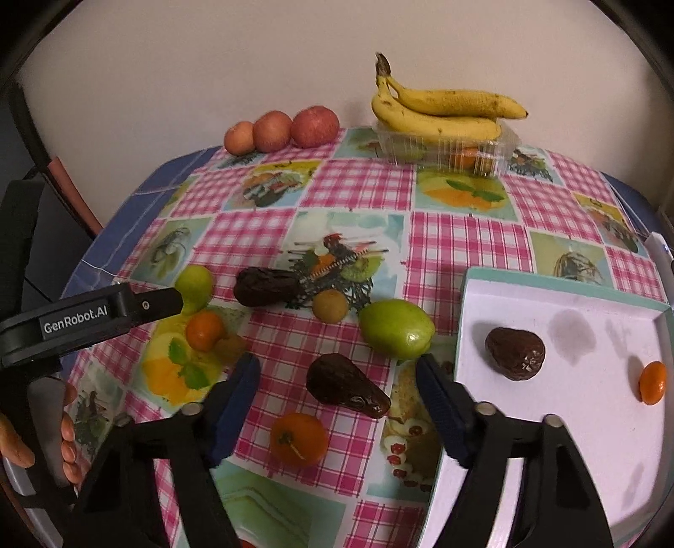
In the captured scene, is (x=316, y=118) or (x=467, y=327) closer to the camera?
(x=467, y=327)

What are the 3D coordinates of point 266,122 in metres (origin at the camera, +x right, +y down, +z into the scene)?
(-0.119, -0.283, 0.360)

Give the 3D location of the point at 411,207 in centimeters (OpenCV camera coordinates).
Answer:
(7.7, -8.4, 24.9)

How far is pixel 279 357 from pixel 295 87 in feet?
1.52

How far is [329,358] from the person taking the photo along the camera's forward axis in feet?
0.52

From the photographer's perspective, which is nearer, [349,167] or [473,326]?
[473,326]

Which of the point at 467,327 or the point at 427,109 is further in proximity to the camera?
the point at 427,109

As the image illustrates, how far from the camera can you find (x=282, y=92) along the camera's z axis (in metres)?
0.38

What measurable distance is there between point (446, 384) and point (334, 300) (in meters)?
0.12

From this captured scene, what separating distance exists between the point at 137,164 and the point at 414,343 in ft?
3.11

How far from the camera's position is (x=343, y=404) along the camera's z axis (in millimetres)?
147

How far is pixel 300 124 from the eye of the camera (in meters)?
0.35

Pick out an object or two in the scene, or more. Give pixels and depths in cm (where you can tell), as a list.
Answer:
- clear box [497,147]
- tray [560,291]
- loose orange [298,439]: 12.9 cm
- green fruit [397,329]: 15.5 cm
- dark avocado [346,386]: 14.6 cm

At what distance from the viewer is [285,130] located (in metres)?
0.37

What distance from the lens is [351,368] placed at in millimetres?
153

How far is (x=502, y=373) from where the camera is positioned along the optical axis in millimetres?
149

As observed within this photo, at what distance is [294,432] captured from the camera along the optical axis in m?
0.13

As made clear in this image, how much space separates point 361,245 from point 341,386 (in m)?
0.14
